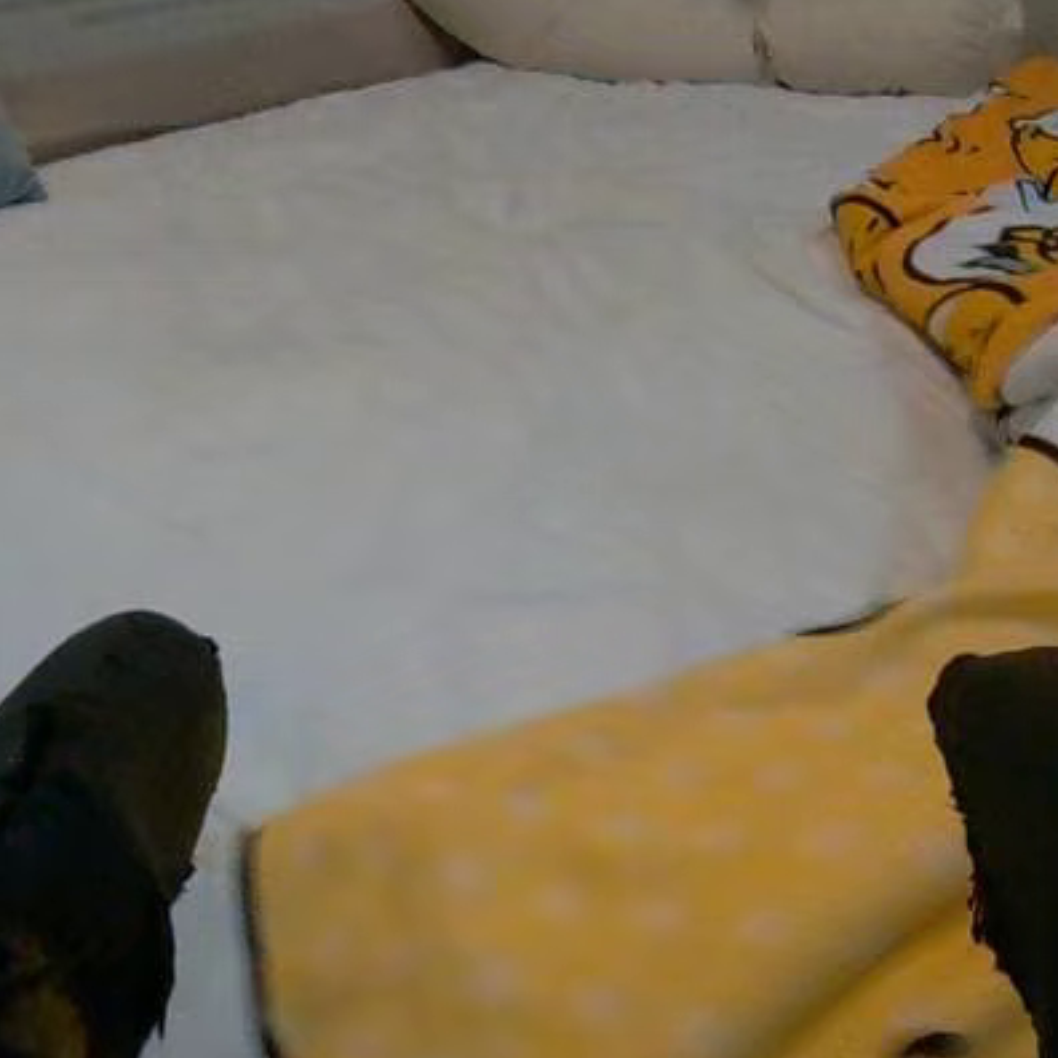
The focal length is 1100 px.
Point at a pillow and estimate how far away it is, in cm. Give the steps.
Pixel: (808, 54)
Edge pixels: (760, 37), (1021, 37)
Size in the image = 1021 - 760 = 261 px
Real size ~ 26.3 cm
Depth = focal length * real size / size in the image = 1100 * 26.3 / 261 = 110.8 cm
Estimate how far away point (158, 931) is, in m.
0.079
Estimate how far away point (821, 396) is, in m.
0.544
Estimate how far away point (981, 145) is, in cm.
90.1
